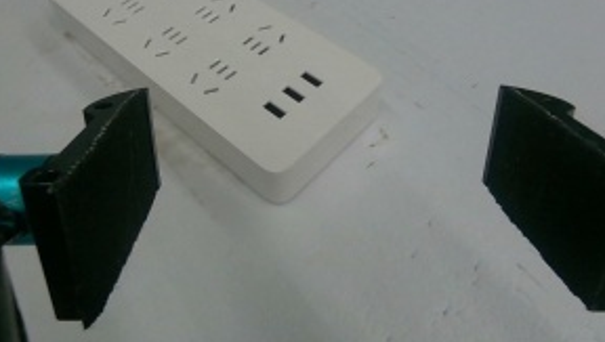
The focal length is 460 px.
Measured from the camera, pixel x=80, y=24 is 0.270 m away.
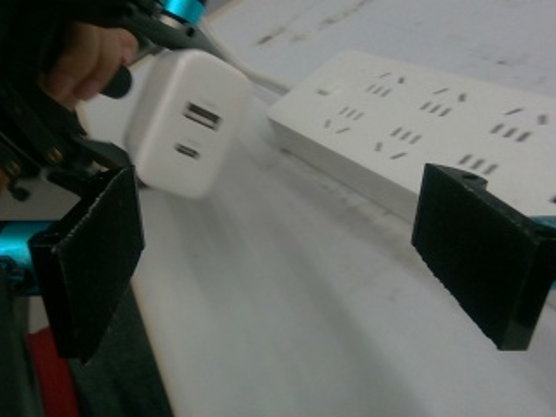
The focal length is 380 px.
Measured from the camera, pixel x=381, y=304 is 0.193 m away.
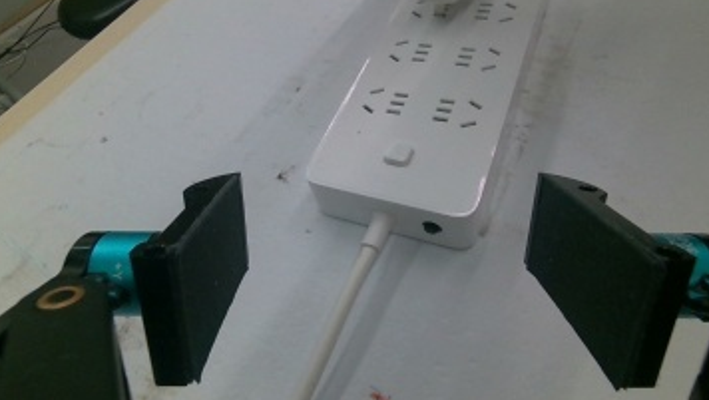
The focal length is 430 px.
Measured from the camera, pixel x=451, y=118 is 0.219 m away.
